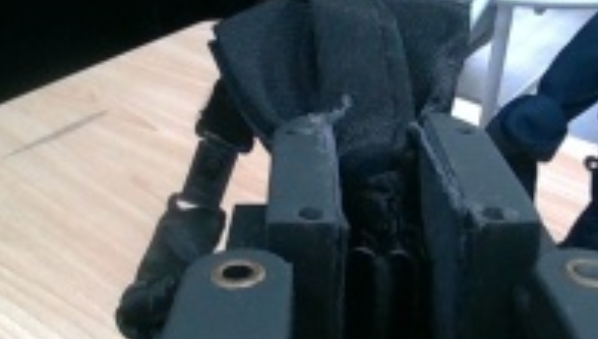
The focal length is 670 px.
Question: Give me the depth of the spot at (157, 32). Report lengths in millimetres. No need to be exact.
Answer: 1477

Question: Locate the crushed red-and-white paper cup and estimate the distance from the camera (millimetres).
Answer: crushed red-and-white paper cup not visible

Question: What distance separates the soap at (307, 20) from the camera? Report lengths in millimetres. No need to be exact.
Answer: no soap in this image

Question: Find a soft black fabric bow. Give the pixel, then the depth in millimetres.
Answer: (334, 59), 114 mm

